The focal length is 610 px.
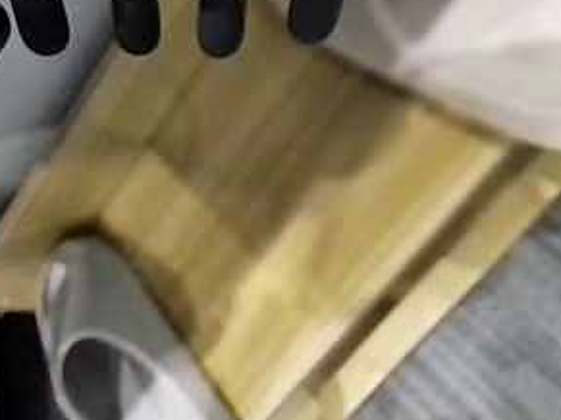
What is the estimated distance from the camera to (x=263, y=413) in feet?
1.388

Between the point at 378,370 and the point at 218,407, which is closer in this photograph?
the point at 218,407

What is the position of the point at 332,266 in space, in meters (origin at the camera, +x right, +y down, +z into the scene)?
(0.032, 0.036, 0.405)

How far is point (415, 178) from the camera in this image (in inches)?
14.86

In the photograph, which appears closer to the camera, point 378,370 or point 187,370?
point 187,370

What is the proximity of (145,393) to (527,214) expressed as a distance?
1.178ft

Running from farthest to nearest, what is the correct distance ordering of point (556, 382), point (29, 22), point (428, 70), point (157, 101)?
point (556, 382) → point (157, 101) → point (428, 70) → point (29, 22)

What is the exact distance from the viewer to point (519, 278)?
640 millimetres

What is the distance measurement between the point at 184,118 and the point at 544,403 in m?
0.421

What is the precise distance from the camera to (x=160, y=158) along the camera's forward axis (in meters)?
0.496

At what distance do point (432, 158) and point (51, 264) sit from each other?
0.326 m

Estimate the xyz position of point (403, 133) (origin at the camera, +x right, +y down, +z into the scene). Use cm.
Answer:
(7.4, -4.7, 38.5)

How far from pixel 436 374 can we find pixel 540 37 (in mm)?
421

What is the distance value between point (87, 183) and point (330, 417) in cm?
34.2

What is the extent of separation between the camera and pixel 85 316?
1.392 ft

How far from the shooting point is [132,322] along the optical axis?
0.436 meters

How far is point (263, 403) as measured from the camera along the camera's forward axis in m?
0.422

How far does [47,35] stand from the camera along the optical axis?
6.18 inches

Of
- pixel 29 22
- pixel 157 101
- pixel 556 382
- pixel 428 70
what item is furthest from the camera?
pixel 556 382

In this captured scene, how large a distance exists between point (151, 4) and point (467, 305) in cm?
56.4

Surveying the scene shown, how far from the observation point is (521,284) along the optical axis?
63.8 centimetres

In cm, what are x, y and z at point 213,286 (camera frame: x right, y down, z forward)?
(-5.1, 5.7, 45.9)

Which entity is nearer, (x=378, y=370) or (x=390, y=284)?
(x=390, y=284)
